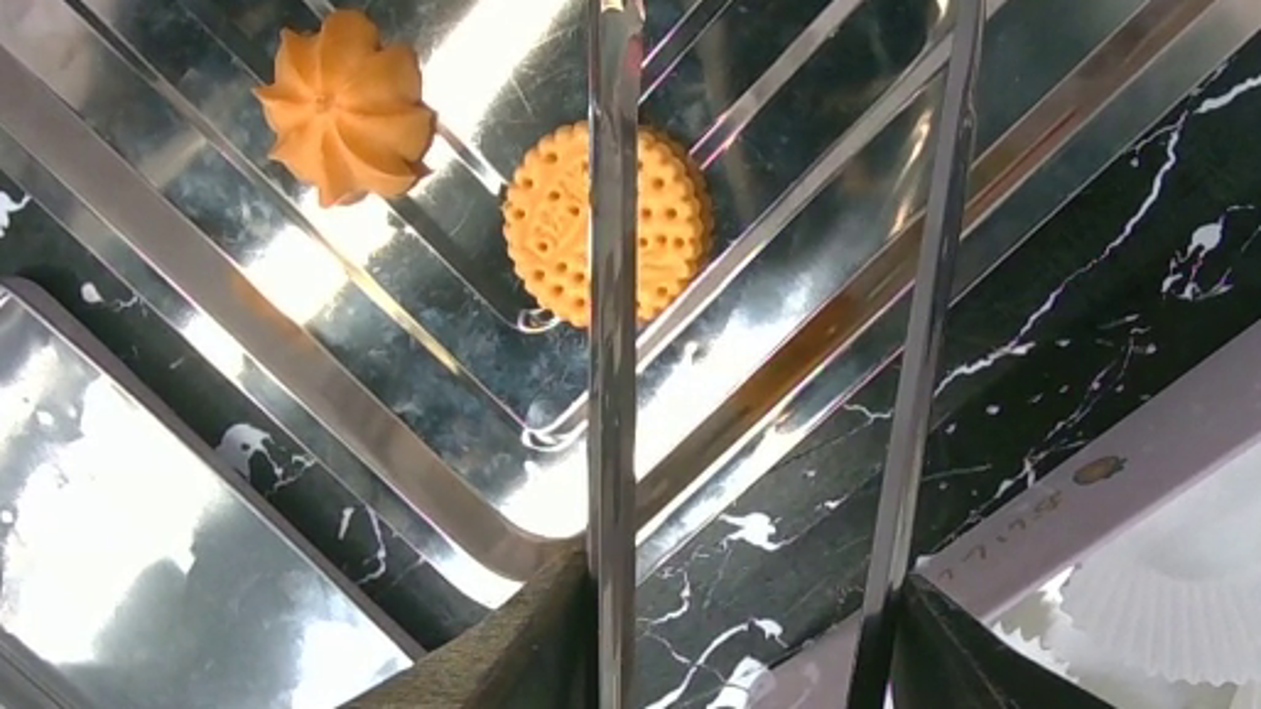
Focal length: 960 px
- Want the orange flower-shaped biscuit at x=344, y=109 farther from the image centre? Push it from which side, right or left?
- right
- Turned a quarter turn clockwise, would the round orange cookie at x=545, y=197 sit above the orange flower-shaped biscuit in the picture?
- no
